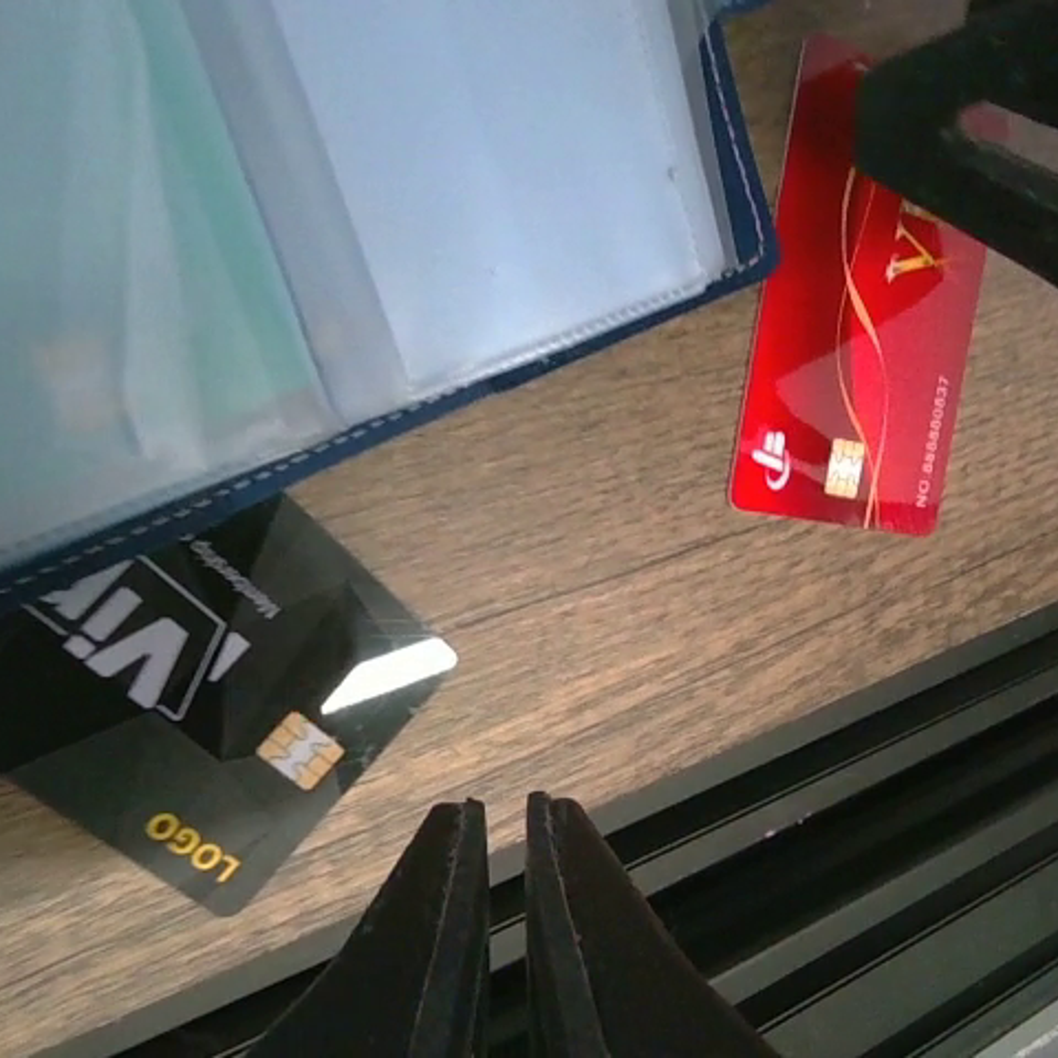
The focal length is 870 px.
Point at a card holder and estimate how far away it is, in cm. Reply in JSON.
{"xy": [148, 258], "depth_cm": 10.2}
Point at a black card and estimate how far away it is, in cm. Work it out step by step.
Position in the image: (192, 699)
Opposite edges: (51, 804), (305, 517)
Size in the image = sqrt((305 - 51)^2 + (804 - 517)^2) = 383 px
True size ≈ 5.3 cm
Depth = focal length * true size / size in the image = 870 * 5.3 / 383 = 12.0 cm
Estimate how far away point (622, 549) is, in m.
0.150
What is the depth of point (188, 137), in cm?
10.2
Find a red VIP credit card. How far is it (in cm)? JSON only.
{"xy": [869, 307], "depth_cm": 16.4}
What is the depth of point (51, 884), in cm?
12.1
